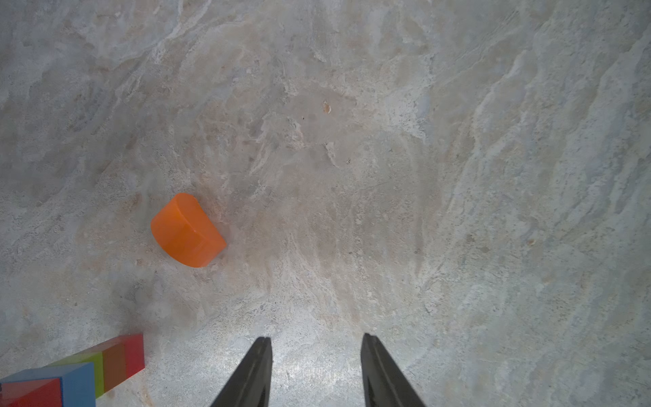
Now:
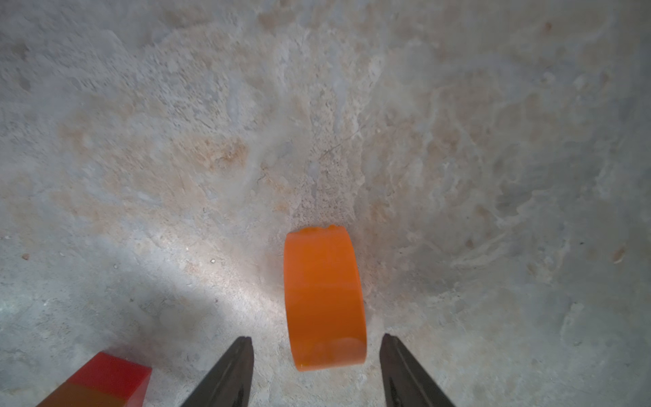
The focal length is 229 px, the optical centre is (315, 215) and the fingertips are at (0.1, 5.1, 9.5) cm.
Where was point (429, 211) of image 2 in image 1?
[224, 160]
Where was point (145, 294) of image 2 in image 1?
[125, 289]
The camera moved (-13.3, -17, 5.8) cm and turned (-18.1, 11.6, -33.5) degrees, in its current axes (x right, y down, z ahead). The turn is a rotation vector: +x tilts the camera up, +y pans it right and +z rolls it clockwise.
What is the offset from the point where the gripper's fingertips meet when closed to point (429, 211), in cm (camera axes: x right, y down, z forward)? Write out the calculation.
Same point in image 1: (224, 160)
Lens distortion: small
Corrected for the turn = (224, 160) rotated by (18.1, -11.6, 33.5) degrees = (230, -6)
Shift in y = -6 - 211 = -217 px
Pixels from centre = -6 - 215 = -221 px
Depth = (focal length · move down - pixels from centre · move ahead) / shift = (229 · (-17) - (-221) · 5.8) / (-217) = (-3893 - (-1281.8)) / (-217) = -2611.2 / (-217) = 12.0 cm
Right of the camera = (x - centre x) · depth / focal length = (429 - 315) · 12.0 / 229 = 6.0 cm
Down from the camera = (y - centre y) · depth / focal length = (211 - 215) · 12.0 / 229 = -0.2 cm
From the fingertips = (right, down, depth) - fingertips = (6.0, -0.2, 12.0) - (0.1, 5.1, 9.5) = (5.9, -5.3, 2.5) cm
Between the fingers? no
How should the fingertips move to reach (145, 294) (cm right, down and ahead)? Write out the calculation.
Same point in image 1: (125, 289)
Lens distortion: small
Corrected for the turn = (125, 289) rotated by (18.1, -11.6, 33.5) degrees = (33, 64)
Shift in y = 64 - 294 = -230 px
Pixels from centre = 64 - 215 = -151 px
Depth = (focal length · move down - pixels from centre · move ahead) / shift = (229 · (-17) - (-151) · 5.8) / (-230) = (-3893 - (-875.8)) / (-230) = -3017.2 / (-230) = 13.1 cm
Right of the camera ≈ -9.8 cm
Down from the camera ≈ 4.2 cm
From the fingertips = (right, down, depth) - fingertips = (-9.8, 4.2, 13.1) - (0.1, 5.1, 9.5) = (-9.9, -0.9, 3.6) cm
Between the fingers? no
